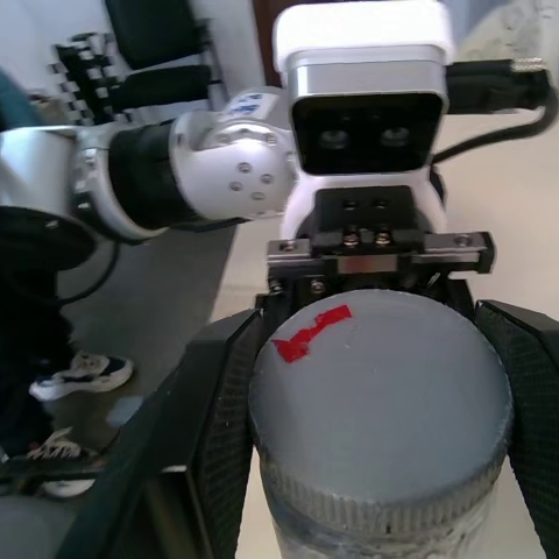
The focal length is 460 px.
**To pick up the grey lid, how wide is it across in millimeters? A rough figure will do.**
44mm

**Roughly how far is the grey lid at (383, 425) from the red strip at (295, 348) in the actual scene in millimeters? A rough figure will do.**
23mm

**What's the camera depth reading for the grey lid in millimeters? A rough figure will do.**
75mm

